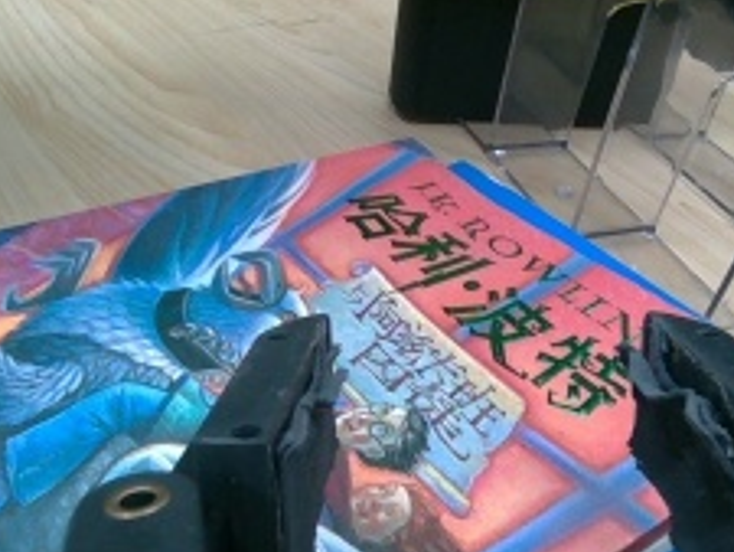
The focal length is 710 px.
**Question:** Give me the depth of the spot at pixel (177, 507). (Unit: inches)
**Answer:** 2.5

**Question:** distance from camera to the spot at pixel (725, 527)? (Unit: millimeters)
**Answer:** 71

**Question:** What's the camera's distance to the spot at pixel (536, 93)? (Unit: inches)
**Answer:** 13.9

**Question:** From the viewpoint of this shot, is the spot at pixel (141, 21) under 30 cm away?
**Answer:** No

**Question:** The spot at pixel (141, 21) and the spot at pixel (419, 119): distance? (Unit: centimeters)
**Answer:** 19.0

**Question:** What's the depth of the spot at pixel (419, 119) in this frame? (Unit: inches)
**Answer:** 15.0

